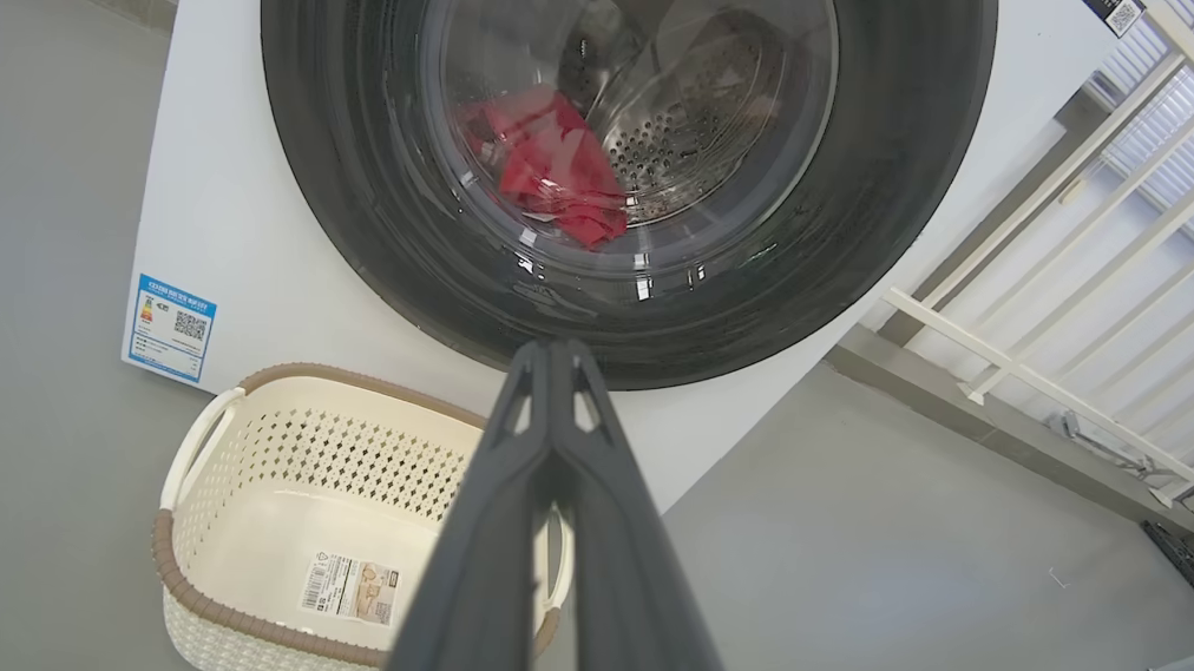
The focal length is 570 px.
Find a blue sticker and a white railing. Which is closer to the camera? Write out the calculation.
Blue sticker: at (174, 314), depth ~ 46.0 cm
White railing: at (1186, 396), depth ~ 131.1 cm
Depths: 46.0 < 131.1
Closer to the camera: blue sticker
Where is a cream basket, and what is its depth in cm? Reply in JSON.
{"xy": [320, 461], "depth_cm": 50.0}
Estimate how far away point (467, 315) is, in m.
0.430
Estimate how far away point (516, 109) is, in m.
0.469
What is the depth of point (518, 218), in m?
0.463
